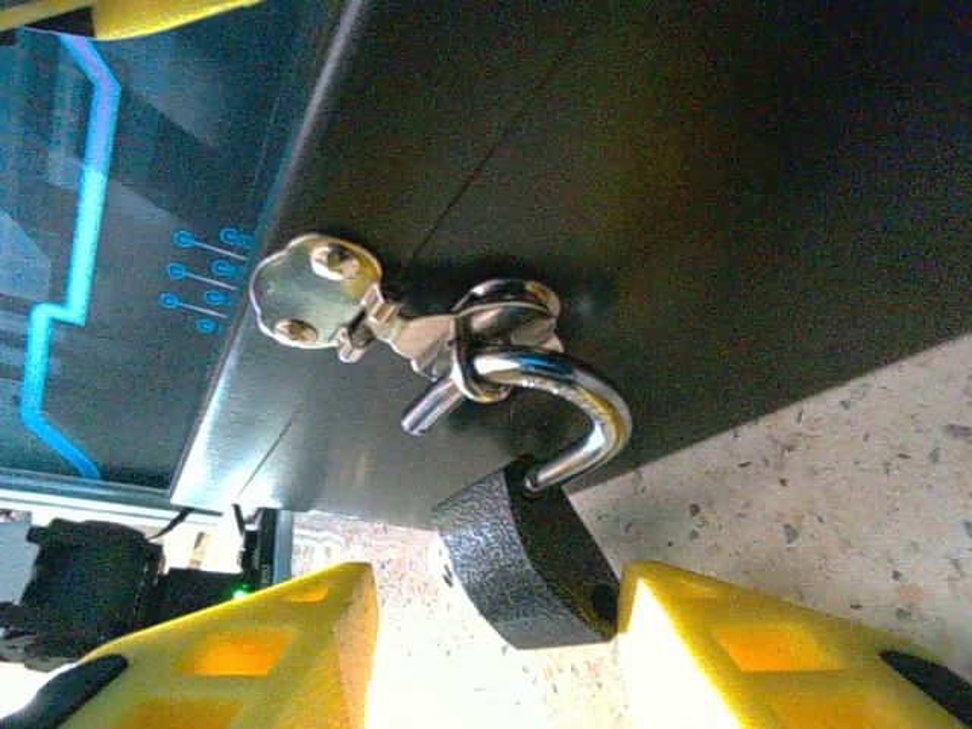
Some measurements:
Distance of the box @ (x=685, y=183) from the gripper fingertips, in m? Roughly is fine. Answer: 0.07 m
Is the hasp plate @ (x=312, y=289) leftward or rightward of the gripper? Answer: Left
Estimate how far from the lens the padlock @ (x=524, y=556) is. Answer in m. Roughly is fine. Answer: 0.09 m
